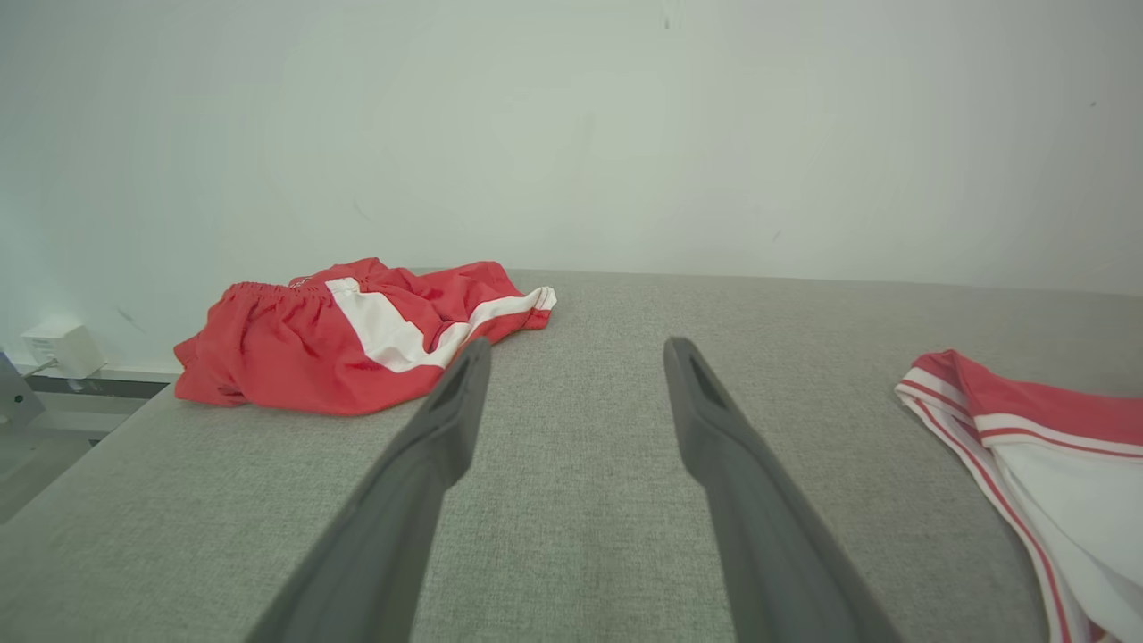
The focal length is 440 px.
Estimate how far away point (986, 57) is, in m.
0.50
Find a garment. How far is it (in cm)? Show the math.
Location: (339, 342)
Edges: (184, 370), (555, 299)
Span in the image = √((555 − 184)² + (370 − 299)²) = 378 px
True span ≈ 25.8 cm
Distance from the camera = focal length × true span ÷ span in the image = 440 × 25.8 ÷ 378 = 30.0 cm
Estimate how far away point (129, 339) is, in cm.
71.5
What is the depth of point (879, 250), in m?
0.61
